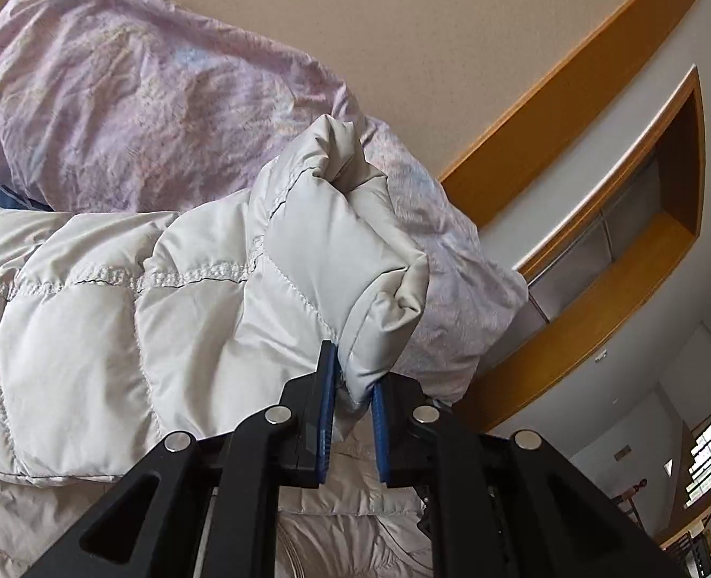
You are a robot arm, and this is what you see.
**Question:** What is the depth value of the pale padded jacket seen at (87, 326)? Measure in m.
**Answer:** I'd say 0.133 metres.

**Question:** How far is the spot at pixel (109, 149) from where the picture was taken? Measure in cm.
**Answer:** I'd say 25.4 centimetres.

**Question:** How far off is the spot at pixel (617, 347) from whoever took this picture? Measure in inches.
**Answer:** About 55.4 inches.

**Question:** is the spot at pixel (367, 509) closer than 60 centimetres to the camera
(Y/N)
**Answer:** Y.

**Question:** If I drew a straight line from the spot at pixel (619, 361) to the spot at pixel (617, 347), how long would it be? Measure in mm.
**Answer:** My estimate is 316 millimetres.

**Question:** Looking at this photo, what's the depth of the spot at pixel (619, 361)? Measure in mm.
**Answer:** 1580 millimetres.

